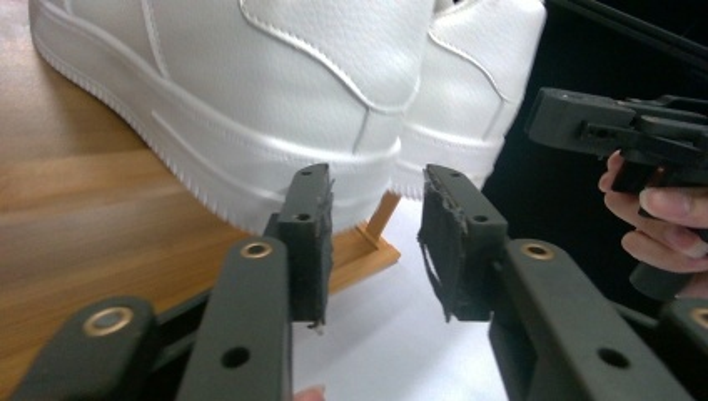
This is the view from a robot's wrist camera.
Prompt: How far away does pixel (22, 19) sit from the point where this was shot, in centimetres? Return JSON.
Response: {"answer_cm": 20.7}

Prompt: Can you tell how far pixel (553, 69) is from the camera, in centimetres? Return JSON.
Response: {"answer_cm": 107.8}

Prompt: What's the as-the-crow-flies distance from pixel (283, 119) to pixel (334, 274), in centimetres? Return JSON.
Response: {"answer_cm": 28.0}

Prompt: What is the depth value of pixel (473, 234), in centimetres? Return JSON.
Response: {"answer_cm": 7.8}

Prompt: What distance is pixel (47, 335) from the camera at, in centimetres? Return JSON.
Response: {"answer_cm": 25.2}

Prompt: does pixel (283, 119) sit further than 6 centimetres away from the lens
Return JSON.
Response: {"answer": true}

